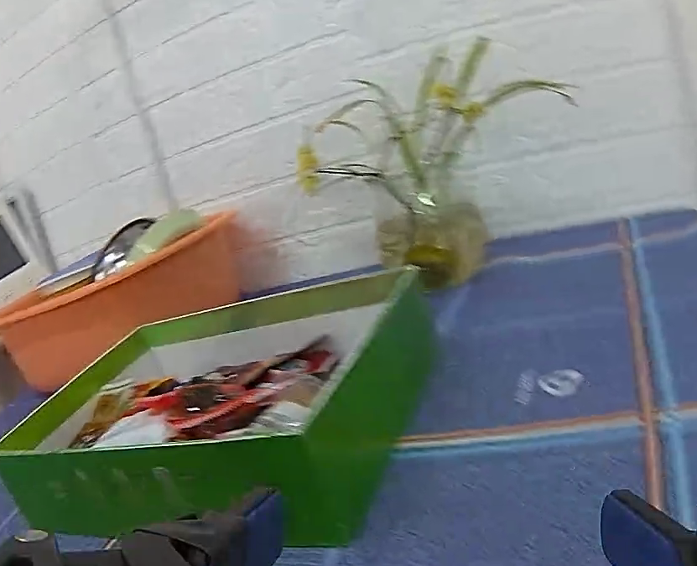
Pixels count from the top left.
Prompt: What's the camera's distance to point [425, 345]? Measure in cm. Tell me briefly.
Response: The camera is 43.9 centimeters from point [425, 345].

Prompt: What's the camera's distance to point [654, 288]? Measure in cm. Tell me briefly.
Response: The camera is 44.7 centimeters from point [654, 288].

Prompt: What's the camera's distance to point [692, 154]? Measure in cm. Tell me briefly.
Response: The camera is 59.1 centimeters from point [692, 154].

Prompt: What's the camera's distance to point [6, 105]? Measure in cm. Tell me briefly.
Response: The camera is 90.9 centimeters from point [6, 105].

Prompt: What's the camera's distance to point [561, 530]? Measure in cm. Tell me briefly.
Response: The camera is 25.0 centimeters from point [561, 530].

